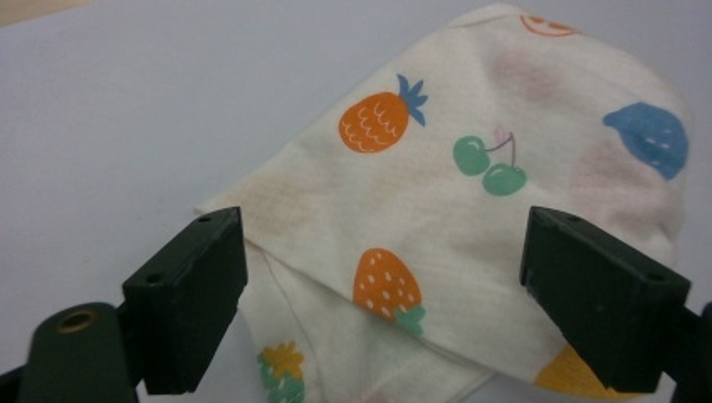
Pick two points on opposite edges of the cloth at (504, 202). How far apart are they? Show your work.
True size ≈ 16.8 cm
Opposite edges: (200, 207), (680, 200)
Size in the image = √((680 - 200)² + (207 - 200)²) = 480 px
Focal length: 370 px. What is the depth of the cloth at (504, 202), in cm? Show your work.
Depth = focal length × true size / size in the image = 370 × 16.8 / 480 = 12.9 cm
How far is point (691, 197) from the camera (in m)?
0.160
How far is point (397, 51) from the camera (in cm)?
20.3
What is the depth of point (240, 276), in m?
0.094
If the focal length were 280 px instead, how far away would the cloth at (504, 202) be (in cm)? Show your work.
Depth = focal length × true size / size in the image = 280 × 16.8 / 480 = 9.8 cm
